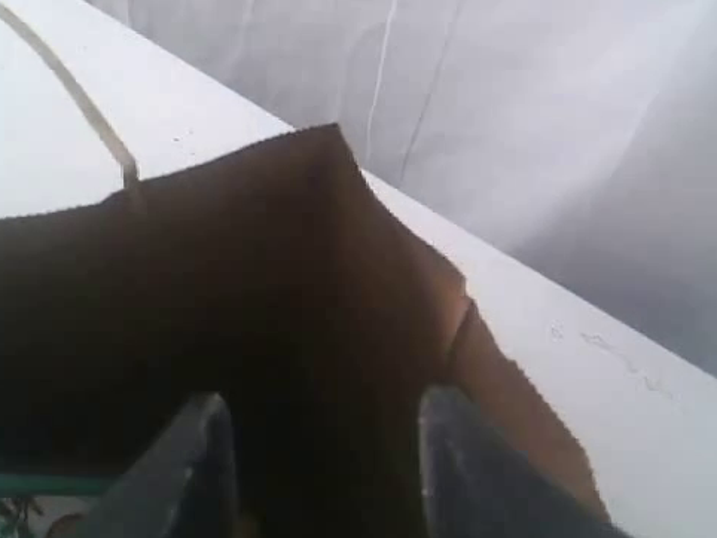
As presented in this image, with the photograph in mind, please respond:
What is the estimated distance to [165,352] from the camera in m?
0.263

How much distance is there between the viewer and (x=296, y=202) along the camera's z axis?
23.6 centimetres

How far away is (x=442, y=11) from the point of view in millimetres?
585

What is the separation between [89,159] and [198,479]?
1.706 feet

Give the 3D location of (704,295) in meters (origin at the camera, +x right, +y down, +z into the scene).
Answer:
(0.264, 0.020, 0.586)

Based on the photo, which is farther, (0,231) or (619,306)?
(619,306)

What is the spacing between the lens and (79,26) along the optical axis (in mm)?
657

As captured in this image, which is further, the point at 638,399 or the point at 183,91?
the point at 183,91

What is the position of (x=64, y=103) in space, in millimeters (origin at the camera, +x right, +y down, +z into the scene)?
(-245, -138, 596)

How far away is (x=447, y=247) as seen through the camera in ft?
1.925

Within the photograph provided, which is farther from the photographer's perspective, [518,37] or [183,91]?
[183,91]

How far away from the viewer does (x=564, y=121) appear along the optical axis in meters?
0.574

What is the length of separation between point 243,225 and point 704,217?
420 millimetres

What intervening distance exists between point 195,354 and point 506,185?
0.429 meters

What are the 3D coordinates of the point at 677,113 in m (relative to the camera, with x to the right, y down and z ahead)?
(0.213, -0.104, 0.507)

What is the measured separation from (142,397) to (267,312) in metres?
0.055

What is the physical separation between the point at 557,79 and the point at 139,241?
0.428 metres

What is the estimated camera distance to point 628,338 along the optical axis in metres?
0.560

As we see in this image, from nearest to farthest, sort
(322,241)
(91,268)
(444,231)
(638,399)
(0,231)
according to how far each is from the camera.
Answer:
(0,231) → (91,268) → (322,241) → (638,399) → (444,231)

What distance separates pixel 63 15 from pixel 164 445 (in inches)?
26.29

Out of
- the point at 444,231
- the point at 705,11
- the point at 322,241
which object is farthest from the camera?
the point at 444,231

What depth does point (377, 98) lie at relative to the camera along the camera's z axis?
685mm

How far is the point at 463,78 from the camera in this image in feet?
2.016
